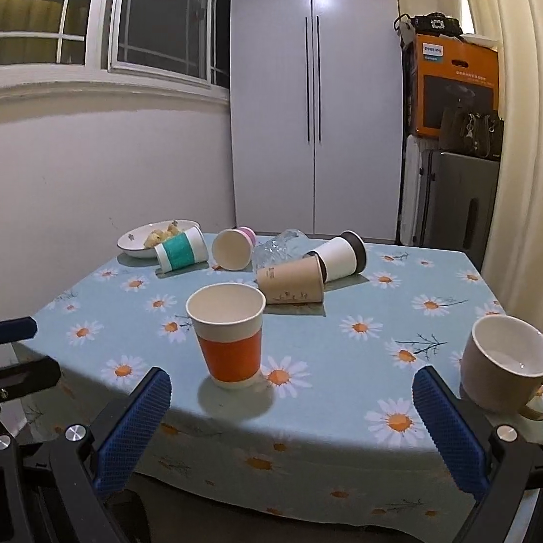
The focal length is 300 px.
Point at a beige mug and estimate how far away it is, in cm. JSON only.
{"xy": [507, 379], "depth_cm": 20.4}
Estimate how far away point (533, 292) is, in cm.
89.1
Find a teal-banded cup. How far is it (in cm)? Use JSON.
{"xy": [185, 248], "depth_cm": 52.9}
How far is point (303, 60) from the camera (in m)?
1.338
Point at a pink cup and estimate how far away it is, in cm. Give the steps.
Position in the image: (232, 248)
Edges: (234, 228), (234, 270)
Size in the image = 270 - 228 = 42 px
Physical size ≈ 7.6 cm
Distance from the camera = focal length * physical size / size in the image = 300 * 7.6 / 42 = 54.3 cm
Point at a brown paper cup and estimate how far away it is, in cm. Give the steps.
Position in the image: (292, 282)
Edges: (257, 282), (322, 279)
Size in the image = sqrt((322 - 257)^2 + (282 - 279)^2) = 65 px
Physical size ≈ 8.7 cm
Distance from the camera = focal length * physical size / size in the image = 300 * 8.7 / 65 = 40.2 cm
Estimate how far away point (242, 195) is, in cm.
181.4
